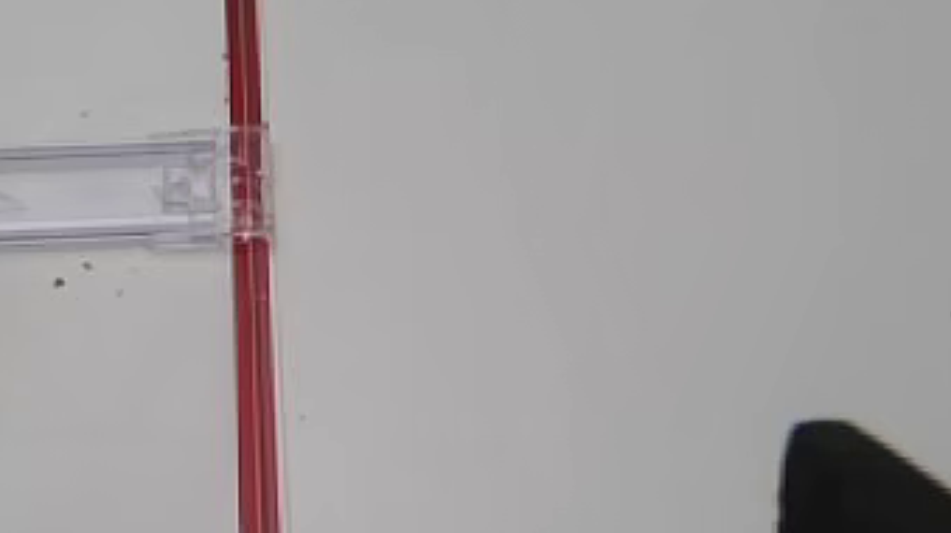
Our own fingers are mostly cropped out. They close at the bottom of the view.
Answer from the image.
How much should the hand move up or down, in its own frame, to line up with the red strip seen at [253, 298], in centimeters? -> Shift 10.7 centimetres down.
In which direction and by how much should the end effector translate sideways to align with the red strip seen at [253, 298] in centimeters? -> About 1.4 centimetres left, I think.
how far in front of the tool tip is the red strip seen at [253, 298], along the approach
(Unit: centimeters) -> Roughly 24.3 centimetres ahead of the tips.
